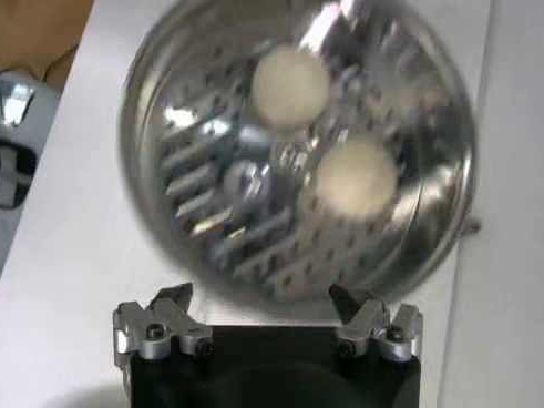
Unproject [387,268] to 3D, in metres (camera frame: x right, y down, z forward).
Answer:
(0.106, 0.060, 0.347)

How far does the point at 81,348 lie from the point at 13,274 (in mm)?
125

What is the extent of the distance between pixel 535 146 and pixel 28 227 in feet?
2.414

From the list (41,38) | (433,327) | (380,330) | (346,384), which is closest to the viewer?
(346,384)

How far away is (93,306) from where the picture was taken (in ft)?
1.458

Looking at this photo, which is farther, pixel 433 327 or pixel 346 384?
pixel 433 327

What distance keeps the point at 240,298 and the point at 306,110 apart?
17.9 cm

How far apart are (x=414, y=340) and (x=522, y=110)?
22.81 inches

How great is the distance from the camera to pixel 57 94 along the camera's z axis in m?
1.003

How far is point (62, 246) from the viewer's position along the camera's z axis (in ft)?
1.466

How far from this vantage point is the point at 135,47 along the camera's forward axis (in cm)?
50.2

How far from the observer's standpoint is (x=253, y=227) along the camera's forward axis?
34.9cm

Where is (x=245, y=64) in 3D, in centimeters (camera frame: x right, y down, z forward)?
(-2.7, -13.7, 36.3)

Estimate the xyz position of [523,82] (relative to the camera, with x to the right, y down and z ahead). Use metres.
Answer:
(0.391, -0.189, 0.601)

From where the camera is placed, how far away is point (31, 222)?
0.443 metres

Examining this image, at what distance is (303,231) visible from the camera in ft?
1.178

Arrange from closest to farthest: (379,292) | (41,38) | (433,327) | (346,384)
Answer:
(346,384) → (379,292) → (433,327) → (41,38)

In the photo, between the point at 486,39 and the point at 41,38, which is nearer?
the point at 486,39

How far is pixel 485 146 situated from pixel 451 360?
1.038ft

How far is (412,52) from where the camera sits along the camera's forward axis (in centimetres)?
33.5

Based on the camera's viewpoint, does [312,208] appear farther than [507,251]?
No

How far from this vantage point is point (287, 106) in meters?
0.338

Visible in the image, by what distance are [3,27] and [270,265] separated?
4.656 ft
